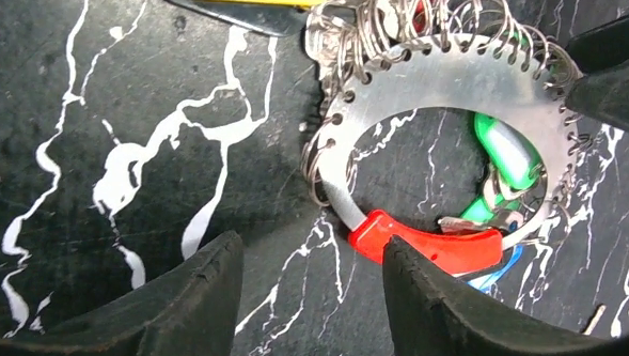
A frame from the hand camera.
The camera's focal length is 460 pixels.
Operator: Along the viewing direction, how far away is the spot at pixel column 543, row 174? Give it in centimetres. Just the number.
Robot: 20.4
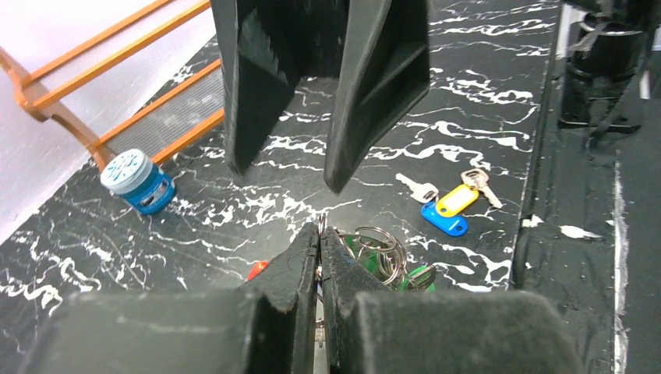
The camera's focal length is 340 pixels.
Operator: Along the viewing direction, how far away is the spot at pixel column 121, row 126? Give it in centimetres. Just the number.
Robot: 61.3
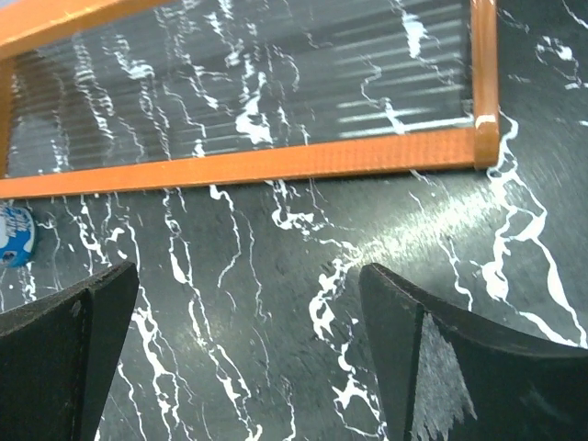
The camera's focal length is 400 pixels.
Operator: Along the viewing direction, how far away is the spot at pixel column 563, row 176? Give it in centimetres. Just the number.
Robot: 22.4
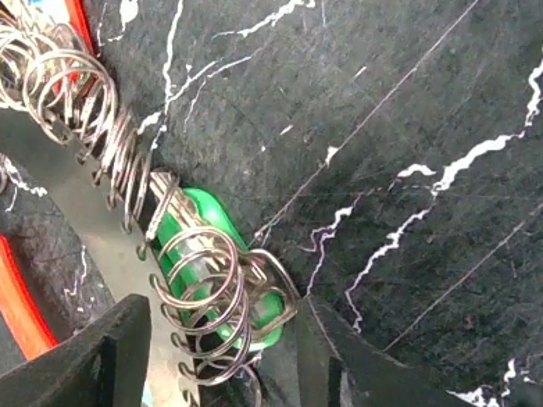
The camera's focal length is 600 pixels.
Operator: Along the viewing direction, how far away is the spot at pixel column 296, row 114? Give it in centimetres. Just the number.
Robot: 14.1
